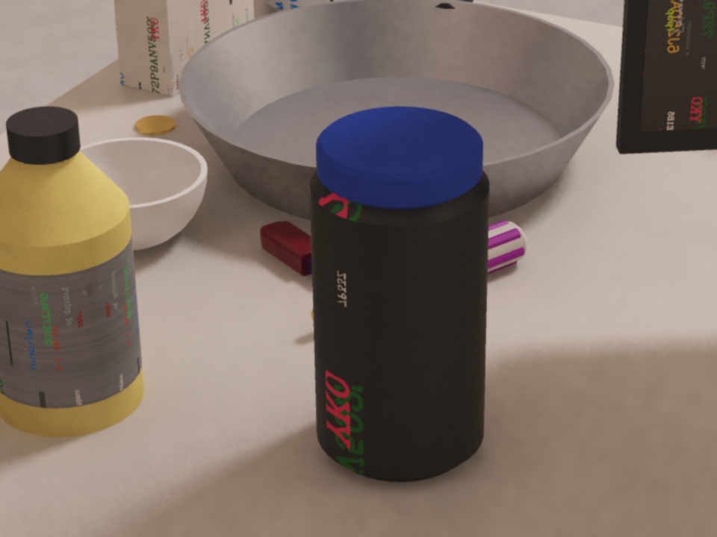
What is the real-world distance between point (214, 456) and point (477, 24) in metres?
0.421

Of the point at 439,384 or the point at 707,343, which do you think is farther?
the point at 707,343

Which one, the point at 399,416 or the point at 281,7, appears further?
the point at 281,7

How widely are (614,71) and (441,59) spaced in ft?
0.355

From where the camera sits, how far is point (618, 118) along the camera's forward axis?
891mm

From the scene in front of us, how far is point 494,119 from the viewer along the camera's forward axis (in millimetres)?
1121

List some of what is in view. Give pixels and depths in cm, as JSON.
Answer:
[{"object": "plug", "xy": [288, 245], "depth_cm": 97.3}, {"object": "coin", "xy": [155, 124], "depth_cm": 112.5}]

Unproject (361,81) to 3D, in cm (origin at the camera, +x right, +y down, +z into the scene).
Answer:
(0.2, -11.3, 117.0)

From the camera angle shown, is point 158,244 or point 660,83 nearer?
point 660,83

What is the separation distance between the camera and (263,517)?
0.797 metres

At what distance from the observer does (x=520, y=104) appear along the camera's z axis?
1.139 metres

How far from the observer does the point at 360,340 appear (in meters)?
0.781

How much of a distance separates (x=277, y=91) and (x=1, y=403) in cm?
35.3

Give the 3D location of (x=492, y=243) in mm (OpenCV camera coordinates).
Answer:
(66, -12, 959)

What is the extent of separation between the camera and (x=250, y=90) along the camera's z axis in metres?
1.135

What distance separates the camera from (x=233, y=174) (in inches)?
41.40

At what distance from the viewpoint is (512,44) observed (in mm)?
1152

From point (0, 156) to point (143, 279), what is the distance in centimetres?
17.1
